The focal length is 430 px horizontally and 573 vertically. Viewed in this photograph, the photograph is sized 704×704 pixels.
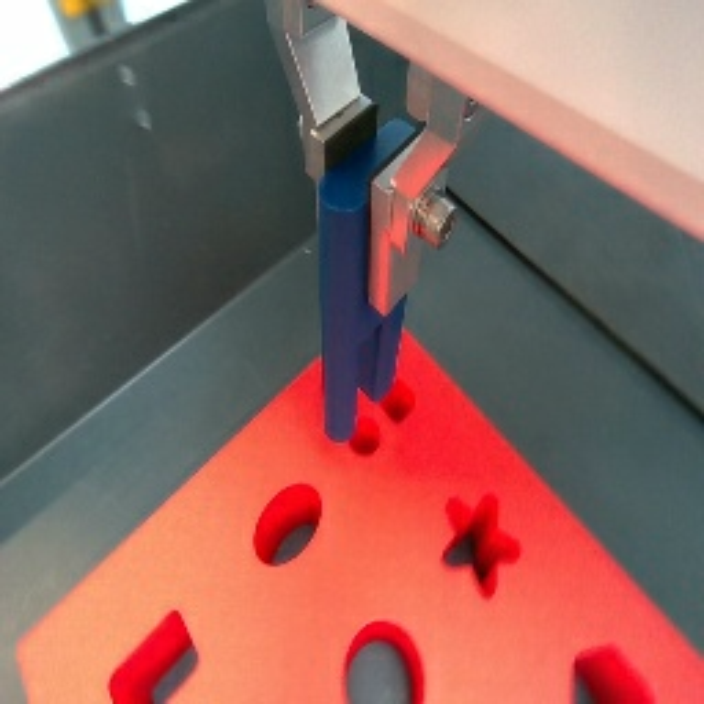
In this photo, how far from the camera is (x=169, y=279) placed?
305 mm

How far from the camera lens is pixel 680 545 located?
0.831ft

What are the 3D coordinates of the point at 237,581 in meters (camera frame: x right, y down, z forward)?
(-0.050, 0.082, 0.203)

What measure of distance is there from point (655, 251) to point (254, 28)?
11.56 inches

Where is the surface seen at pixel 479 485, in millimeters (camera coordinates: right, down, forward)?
(70, 52, 221)

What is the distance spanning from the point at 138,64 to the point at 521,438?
0.965ft

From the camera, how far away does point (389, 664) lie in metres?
0.224

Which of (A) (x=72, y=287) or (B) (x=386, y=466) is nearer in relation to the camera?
(B) (x=386, y=466)

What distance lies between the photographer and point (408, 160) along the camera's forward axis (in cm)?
11.5

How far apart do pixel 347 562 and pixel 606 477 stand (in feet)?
0.590

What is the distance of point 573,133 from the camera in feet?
0.215

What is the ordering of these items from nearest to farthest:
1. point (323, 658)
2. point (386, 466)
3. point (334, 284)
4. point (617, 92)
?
point (617, 92)
point (334, 284)
point (323, 658)
point (386, 466)

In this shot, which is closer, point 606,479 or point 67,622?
point 67,622

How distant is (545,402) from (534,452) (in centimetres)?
3.2

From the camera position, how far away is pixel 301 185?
34.4 cm

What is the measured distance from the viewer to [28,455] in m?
0.286

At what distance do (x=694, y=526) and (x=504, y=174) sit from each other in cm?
22.7

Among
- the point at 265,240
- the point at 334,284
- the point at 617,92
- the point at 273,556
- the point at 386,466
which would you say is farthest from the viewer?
the point at 265,240

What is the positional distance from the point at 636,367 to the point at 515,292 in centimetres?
9.3

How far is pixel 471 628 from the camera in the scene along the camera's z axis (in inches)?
7.55

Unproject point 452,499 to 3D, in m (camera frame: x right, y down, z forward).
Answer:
(0.055, 0.056, 0.218)

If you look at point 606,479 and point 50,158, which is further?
point 606,479

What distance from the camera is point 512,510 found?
0.215m
